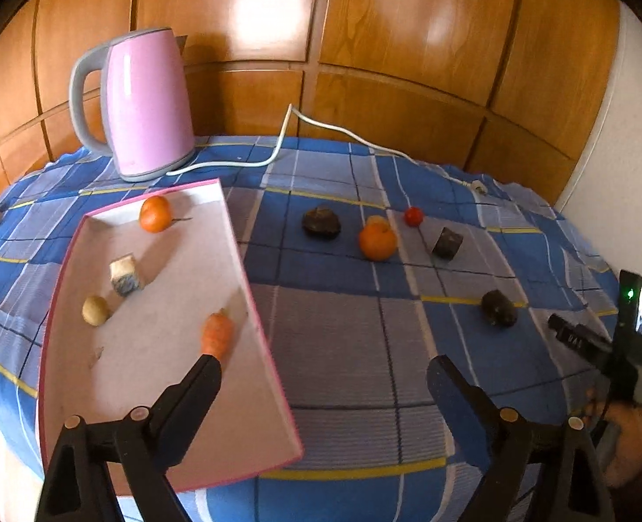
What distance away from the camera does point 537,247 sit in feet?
1.126

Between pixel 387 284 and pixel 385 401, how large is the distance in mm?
117

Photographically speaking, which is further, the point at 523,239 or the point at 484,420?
the point at 523,239

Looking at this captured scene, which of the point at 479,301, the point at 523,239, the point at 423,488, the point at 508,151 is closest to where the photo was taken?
the point at 423,488

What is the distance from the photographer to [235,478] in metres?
0.098

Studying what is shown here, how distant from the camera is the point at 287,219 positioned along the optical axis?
0.983 feet

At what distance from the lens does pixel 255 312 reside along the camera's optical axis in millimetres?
171

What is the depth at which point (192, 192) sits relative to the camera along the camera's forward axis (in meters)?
0.282

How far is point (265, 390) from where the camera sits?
0.523 ft

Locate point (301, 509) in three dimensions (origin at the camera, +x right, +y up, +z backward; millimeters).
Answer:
(-13, -148, -110)

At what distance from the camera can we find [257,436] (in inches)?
5.37

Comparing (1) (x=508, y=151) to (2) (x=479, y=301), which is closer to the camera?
(2) (x=479, y=301)

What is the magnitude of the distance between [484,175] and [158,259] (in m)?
0.663

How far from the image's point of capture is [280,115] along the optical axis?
468 mm

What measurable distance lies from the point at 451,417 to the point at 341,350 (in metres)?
0.123

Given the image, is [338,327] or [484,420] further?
[338,327]

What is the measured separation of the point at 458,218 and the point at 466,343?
0.749 feet

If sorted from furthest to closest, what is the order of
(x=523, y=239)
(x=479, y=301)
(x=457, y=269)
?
(x=523, y=239) > (x=457, y=269) > (x=479, y=301)

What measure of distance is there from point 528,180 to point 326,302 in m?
0.678

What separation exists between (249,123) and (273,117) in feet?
0.164

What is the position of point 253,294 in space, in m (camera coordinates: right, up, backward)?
(-0.056, -0.027, -0.218)

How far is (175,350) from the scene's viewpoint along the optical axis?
0.168m

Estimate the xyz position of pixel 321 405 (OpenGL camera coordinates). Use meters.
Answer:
(0.000, -0.095, -0.159)
